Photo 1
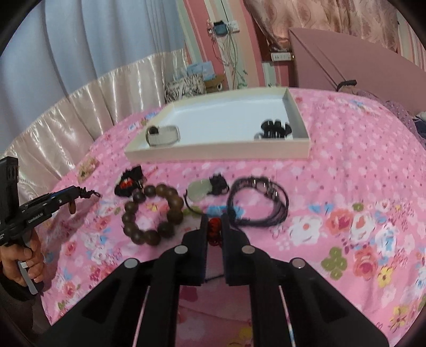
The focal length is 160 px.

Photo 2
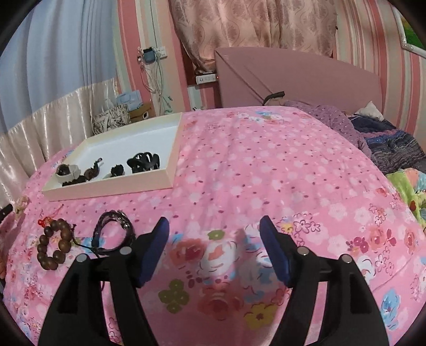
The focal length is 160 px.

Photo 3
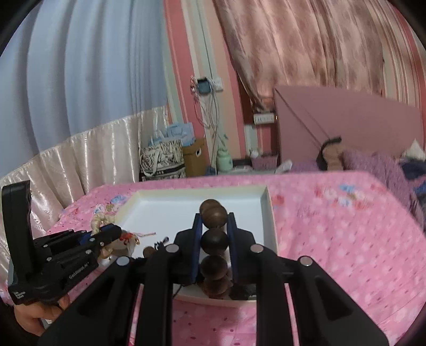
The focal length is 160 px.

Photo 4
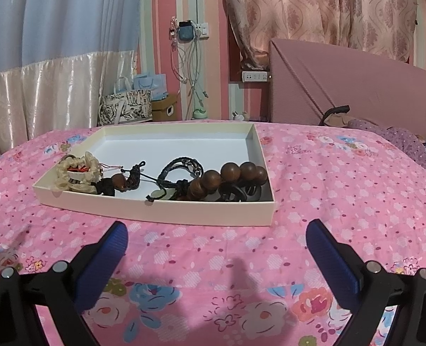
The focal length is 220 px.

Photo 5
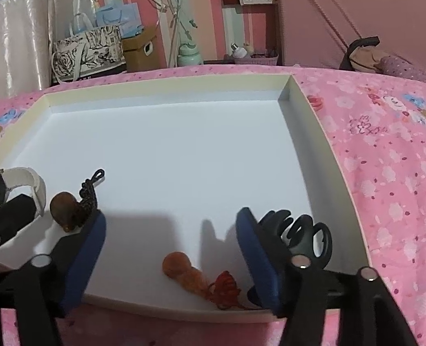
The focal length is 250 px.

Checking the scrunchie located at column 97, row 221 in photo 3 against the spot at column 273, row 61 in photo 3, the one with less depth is the scrunchie located at column 97, row 221 in photo 3.
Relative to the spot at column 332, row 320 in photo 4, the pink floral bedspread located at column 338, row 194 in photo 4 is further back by 5.3 inches.
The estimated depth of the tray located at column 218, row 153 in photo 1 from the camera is 9.4 inches.
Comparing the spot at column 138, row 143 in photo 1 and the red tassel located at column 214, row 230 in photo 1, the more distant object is the spot at column 138, row 143 in photo 1.
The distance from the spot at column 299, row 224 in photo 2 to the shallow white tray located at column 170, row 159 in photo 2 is 7.4 inches.
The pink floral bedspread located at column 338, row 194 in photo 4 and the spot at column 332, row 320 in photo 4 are 6.9 inches apart.
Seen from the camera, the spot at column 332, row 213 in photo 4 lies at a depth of 8.9 inches.
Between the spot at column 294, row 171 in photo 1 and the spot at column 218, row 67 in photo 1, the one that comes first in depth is the spot at column 294, row 171 in photo 1.
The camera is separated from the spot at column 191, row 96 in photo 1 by 33.8 inches.
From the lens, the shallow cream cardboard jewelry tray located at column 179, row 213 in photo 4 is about 8.8 inches away.
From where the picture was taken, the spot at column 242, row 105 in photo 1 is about 14.7 inches away.
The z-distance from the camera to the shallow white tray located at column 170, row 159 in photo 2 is 9.1 inches.
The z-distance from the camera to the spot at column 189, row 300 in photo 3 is 6.4 inches.
